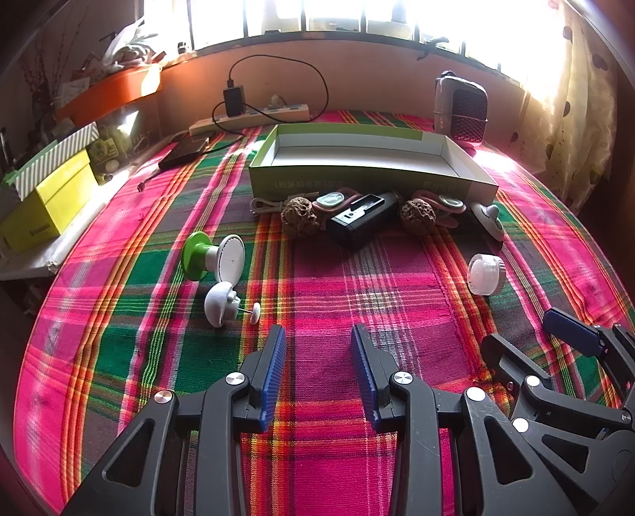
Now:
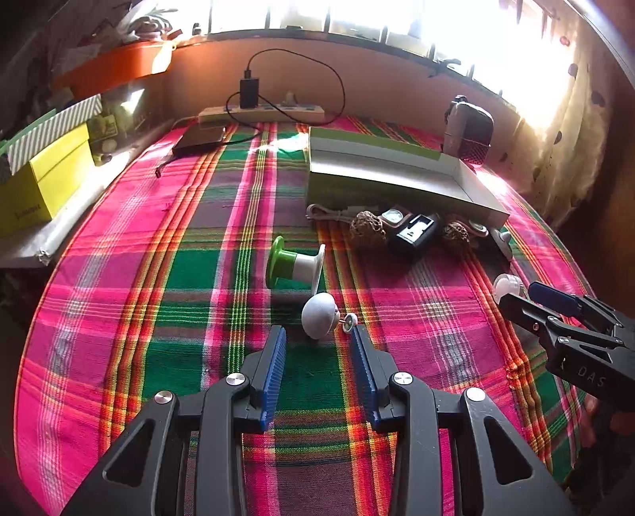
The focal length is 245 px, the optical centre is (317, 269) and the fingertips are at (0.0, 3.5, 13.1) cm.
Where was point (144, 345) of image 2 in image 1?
[102, 330]
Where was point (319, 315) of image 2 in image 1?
[212, 304]
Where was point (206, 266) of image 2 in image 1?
[157, 264]
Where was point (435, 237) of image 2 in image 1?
[389, 218]
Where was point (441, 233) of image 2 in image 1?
[399, 212]
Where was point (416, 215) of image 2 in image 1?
[364, 195]
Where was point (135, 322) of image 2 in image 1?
[100, 312]
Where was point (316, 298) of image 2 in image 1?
[213, 289]
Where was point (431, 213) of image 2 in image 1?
[387, 191]
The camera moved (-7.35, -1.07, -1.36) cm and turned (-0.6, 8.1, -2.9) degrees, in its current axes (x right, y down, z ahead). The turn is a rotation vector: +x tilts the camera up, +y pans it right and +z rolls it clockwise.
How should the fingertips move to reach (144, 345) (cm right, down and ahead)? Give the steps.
In image 1: (102, 330)
Lens distortion: too large to triangulate
Depth by eye ≈ 11.6 cm
Right of the camera ≈ -10.5 cm
Down from the camera ≈ 4.6 cm
Offset = (right, down, depth) - fingertips = (-10.5, 4.6, 11.6) - (0.0, 3.5, 13.1) = (-10.5, 1.1, -1.5) cm
Would the fingertips close on that exact spot? no
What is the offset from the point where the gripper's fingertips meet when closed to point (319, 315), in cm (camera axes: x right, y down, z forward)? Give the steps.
In image 1: (212, 304)
Lens distortion: small
With the camera's turn undone = (212, 304) rotated by (0.6, -8.1, 2.9) degrees = (166, 297)
Parallax in x = 166 - 319 = -153 px
Pixels from centre = 166 - 317 = -151 px
Depth = (focal length × move right - pixels from centre × move ahead) / parallax = (245 × (-7.35) - (-151) × (-1.36)) / (-153) = (-1800.75 - 205.36) / (-153) = -2006.11 / (-153) = 13.1 cm
Right of the camera = (x - centre x) × depth / focal length = (319 - 317) × 13.1 / 245 = 0.1 cm
Down from the camera = (y - centre y) × depth / focal length = (315 - 269) × 13.1 / 245 = 2.5 cm
Offset = (right, down, depth) - fingertips = (0.1, 2.5, 13.1) - (0.0, 3.5, 13.1) = (0.1, -1.0, 0.0) cm
Would the fingertips close on that exact spot? yes
